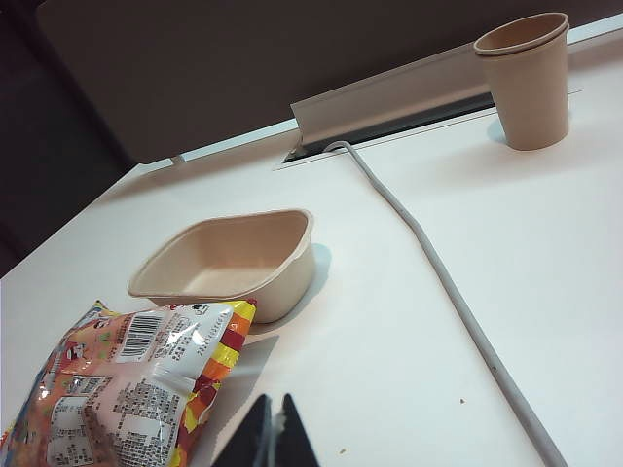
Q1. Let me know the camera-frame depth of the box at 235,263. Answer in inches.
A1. 17.7 in

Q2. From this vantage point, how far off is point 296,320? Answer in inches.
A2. 13.6 in

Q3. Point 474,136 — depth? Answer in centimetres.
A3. 47.3 cm

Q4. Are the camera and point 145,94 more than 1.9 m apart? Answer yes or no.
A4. No

